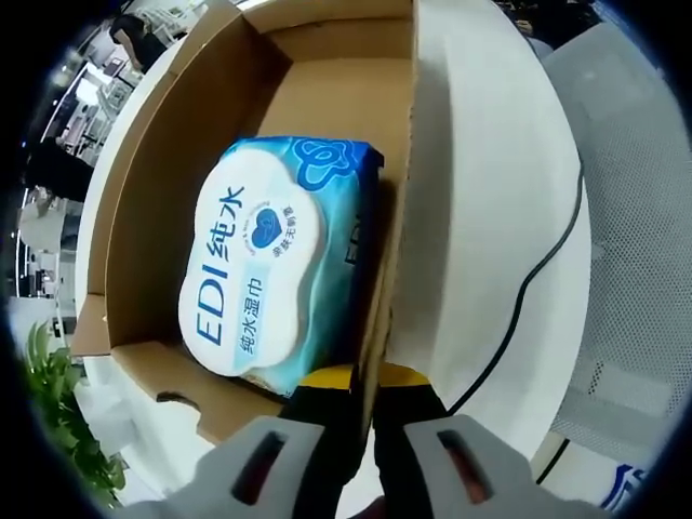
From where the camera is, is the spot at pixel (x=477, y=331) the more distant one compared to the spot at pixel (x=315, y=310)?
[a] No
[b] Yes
[b]
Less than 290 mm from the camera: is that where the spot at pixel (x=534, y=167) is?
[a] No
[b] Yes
[b]
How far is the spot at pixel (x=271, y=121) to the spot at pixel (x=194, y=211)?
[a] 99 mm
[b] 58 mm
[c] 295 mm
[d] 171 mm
[a]
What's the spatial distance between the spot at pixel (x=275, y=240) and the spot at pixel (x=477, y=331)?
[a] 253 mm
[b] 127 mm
[b]
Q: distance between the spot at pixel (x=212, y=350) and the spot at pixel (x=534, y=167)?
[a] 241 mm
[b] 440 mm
[a]
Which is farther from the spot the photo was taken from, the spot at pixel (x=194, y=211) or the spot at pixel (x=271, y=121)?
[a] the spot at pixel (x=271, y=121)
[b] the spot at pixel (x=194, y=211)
[a]
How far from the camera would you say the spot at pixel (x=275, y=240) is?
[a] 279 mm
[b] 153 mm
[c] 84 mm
[c]
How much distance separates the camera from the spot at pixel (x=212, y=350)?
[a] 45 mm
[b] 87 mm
[b]
